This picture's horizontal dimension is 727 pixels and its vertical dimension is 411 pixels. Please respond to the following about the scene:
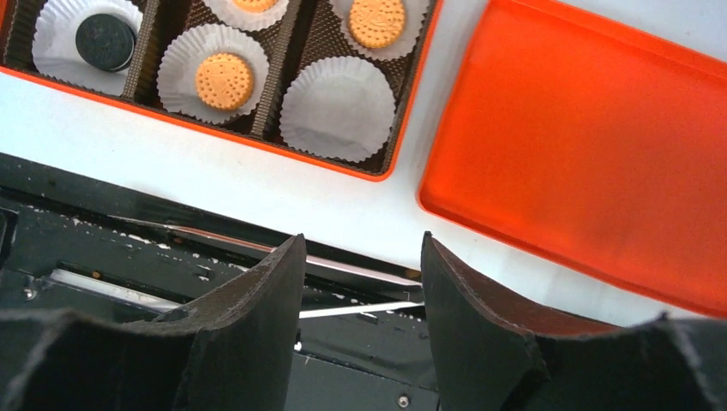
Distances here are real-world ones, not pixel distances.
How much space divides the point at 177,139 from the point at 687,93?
0.450m

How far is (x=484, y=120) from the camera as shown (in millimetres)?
322

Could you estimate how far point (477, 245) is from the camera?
329 millimetres

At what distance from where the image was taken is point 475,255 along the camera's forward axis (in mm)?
329

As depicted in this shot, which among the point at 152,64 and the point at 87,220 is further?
the point at 87,220

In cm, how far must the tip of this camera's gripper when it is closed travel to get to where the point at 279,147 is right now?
14.7

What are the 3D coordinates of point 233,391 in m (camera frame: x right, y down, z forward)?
(-0.026, 0.036, 0.070)

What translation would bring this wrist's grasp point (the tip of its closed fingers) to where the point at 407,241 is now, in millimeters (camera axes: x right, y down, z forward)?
(38, 15, 180)

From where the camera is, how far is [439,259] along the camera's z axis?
12.0 cm

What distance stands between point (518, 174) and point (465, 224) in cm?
6.5

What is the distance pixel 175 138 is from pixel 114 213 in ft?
0.301

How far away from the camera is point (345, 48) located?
12.02 inches

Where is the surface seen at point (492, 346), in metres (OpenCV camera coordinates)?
(0.024, 0.027, 0.070)

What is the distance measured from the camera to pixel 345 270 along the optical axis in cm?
33.2

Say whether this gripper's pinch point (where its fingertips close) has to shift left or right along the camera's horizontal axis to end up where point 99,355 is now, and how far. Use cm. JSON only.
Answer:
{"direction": "left", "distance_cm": 2.7}

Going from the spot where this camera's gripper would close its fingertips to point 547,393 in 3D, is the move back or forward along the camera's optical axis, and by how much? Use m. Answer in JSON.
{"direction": "back", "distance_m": 0.094}

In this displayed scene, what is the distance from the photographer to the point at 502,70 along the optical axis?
12.59 inches

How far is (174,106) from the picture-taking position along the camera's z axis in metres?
0.305

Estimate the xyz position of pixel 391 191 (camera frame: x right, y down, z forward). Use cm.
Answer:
(2.2, -1.3, 32.8)

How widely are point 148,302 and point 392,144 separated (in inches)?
10.24

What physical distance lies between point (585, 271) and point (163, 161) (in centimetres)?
38.6

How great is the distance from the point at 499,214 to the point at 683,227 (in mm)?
165

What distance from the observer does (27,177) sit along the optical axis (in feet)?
1.115

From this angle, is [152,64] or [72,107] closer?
[152,64]
